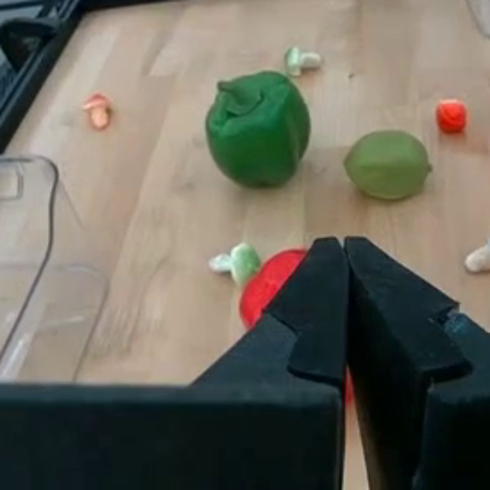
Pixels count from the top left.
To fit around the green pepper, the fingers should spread 0.08 m.
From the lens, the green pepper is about 0.42 m away.
